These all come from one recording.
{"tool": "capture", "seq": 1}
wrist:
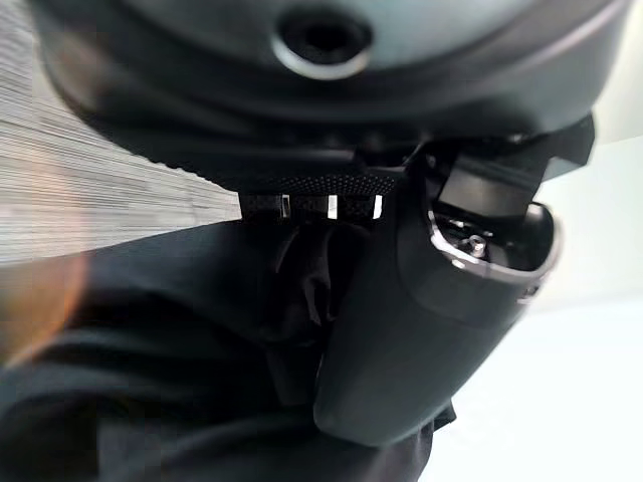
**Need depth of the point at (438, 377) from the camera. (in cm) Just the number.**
6.8

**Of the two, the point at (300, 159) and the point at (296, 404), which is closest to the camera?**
point at (300, 159)

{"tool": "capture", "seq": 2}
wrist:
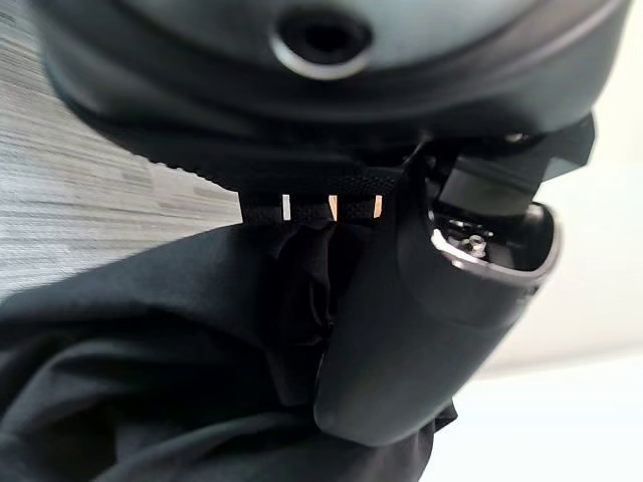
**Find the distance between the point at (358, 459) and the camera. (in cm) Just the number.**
9.0

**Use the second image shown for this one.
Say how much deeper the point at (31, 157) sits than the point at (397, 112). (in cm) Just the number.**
51.5

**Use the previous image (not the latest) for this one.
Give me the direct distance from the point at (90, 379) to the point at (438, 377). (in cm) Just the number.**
9.7

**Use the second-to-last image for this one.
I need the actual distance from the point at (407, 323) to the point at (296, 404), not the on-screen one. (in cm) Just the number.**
4.6

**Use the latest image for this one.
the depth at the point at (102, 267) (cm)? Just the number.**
9.7

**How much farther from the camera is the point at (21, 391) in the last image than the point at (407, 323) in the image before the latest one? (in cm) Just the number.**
2.0

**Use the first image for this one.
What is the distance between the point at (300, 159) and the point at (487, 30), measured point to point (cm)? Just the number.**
3.7

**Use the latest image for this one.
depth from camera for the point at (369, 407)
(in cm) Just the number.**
8.1

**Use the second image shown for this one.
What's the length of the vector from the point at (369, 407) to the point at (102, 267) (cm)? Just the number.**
9.2

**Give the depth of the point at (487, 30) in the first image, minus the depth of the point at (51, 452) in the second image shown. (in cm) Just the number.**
-4.1

